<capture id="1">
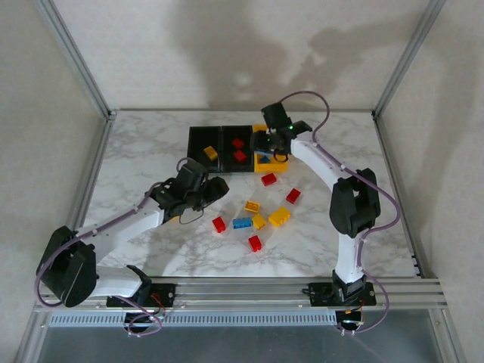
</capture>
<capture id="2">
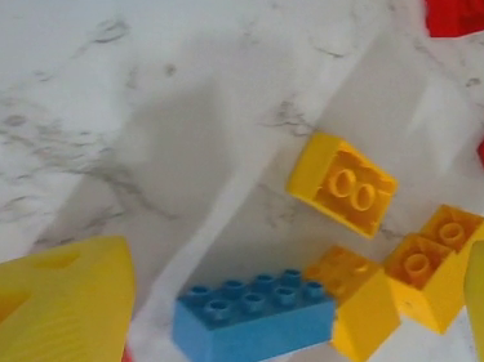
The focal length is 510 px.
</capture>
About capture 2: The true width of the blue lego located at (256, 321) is three centimetres.
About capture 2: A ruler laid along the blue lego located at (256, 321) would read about seven centimetres.
